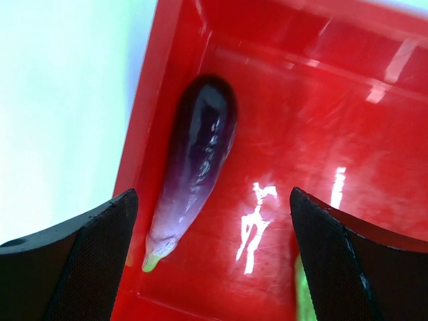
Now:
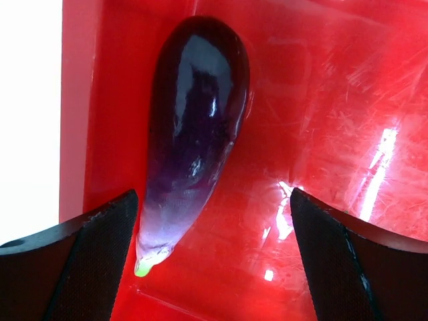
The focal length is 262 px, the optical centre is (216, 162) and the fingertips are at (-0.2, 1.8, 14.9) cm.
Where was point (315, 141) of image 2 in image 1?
[279, 156]
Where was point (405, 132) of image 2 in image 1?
[337, 149]
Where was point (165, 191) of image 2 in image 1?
[179, 189]
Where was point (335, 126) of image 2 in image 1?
[292, 145]
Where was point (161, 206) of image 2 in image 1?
[174, 201]
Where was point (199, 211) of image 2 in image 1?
[201, 207]
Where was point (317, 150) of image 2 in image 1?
[281, 162]
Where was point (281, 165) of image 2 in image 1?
[258, 173]
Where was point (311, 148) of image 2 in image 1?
[277, 161]
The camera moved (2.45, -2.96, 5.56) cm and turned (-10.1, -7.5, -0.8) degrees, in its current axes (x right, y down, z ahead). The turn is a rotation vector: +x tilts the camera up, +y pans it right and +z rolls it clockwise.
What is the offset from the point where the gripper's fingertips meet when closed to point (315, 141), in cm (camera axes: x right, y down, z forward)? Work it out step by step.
In image 1: (279, 156)
Lens distortion: small
With the camera's turn undone = (279, 156) rotated by (10.1, 7.5, 0.8) degrees = (319, 109)
Parallax in y = 109 - 141 = -32 px
Pixels from centre = 109 - 162 = -53 px
Depth = (focal length * move down - pixels from centre * move ahead) / parallax = (262 * (-2.96) - (-53) * 5.56) / (-32) = (-775.52 - (-294.68)) / (-32) = -480.84 / (-32) = 15.0 cm
Right of the camera = (x - centre x) * depth / focal length = (315 - 216) * 15.0 / 262 = 5.7 cm
Down from the camera = (y - centre y) * depth / focal length = (141 - 162) * 15.0 / 262 = -1.2 cm
Offset = (right, down, depth) - fingertips = (5.7, -1.2, 15.0) - (-0.2, 1.8, 14.9) = (5.9, -3.0, 0.1) cm
If I closed now, would that point be between the fingertips? no
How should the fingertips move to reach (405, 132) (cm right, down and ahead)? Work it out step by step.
In image 1: (337, 149)
Lens distortion: small
With the camera's turn undone = (337, 149) rotated by (10.1, 7.5, 0.8) degrees = (386, 101)
Parallax in y = 101 - 132 = -31 px
Pixels from centre = 101 - 162 = -61 px
Depth = (focal length * move down - pixels from centre * move ahead) / parallax = (262 * (-2.96) - (-61) * 5.56) / (-31) = (-775.52 - (-339.16)) / (-31) = -436.36 / (-31) = 14.1 cm
Right of the camera = (x - centre x) * depth / focal length = (405 - 216) * 14.1 / 262 = 10.2 cm
Down from the camera = (y - centre y) * depth / focal length = (132 - 162) * 14.1 / 262 = -1.6 cm
Offset = (right, down, depth) - fingertips = (10.2, -1.6, 14.1) - (-0.2, 1.8, 14.9) = (10.4, -3.4, -0.8) cm
If I closed now, would that point be between the fingertips? no
